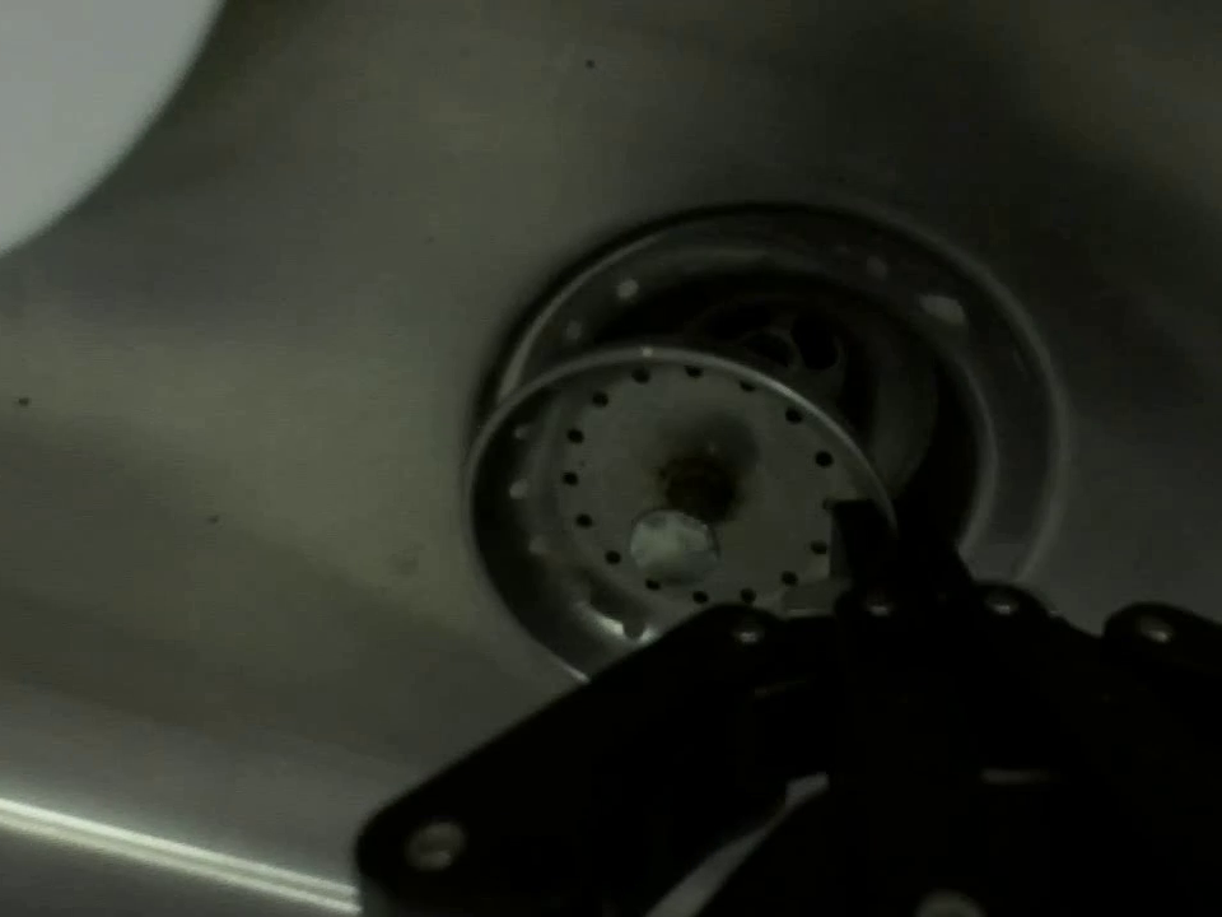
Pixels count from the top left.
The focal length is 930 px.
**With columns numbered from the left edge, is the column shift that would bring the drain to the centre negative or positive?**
negative

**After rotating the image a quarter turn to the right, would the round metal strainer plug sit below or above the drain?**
above

